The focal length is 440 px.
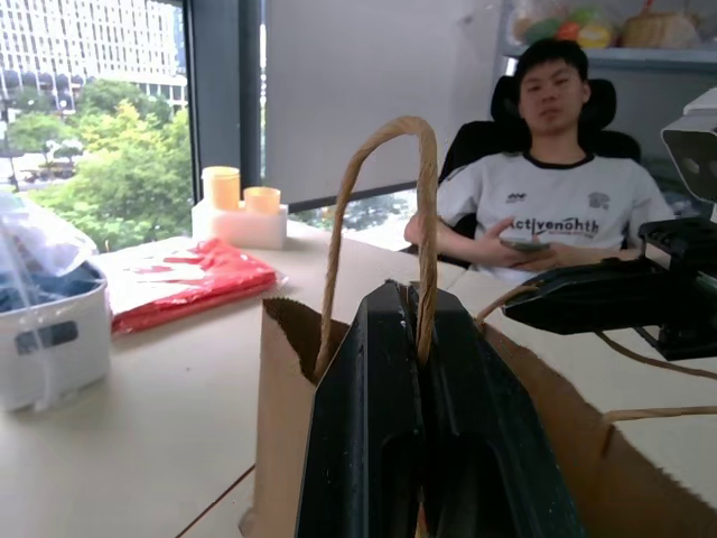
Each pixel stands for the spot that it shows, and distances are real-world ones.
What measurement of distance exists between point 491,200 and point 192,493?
3.189 ft

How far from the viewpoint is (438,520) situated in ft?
0.208

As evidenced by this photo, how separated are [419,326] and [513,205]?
42.06 inches

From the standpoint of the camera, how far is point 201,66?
100.4cm

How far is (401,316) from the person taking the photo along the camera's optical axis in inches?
2.98

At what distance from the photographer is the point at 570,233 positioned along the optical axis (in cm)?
101.3

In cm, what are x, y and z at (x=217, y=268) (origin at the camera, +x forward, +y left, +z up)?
(57.0, 17.9, 0.5)

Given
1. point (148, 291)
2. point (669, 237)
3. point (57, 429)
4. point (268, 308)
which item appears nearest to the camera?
point (268, 308)

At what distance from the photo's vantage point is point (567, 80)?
100.3 cm

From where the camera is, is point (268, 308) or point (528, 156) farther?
point (528, 156)

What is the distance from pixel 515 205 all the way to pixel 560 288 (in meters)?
0.932

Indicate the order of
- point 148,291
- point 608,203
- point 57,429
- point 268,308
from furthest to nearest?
point 608,203 → point 148,291 → point 57,429 → point 268,308

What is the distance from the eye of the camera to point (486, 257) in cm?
99.6

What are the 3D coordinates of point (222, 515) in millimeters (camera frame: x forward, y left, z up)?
(276, 85, -152)

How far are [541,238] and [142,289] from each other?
0.851 meters

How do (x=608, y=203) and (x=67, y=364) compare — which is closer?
(x=67, y=364)

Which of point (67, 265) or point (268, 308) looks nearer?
point (268, 308)

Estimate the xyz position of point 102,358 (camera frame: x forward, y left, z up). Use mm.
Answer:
(381, 220, -74)

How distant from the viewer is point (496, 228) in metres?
0.993

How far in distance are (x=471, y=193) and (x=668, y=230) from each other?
3.146 feet

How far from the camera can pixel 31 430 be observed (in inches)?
12.77

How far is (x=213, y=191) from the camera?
689 millimetres

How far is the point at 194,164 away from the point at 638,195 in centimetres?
103.7
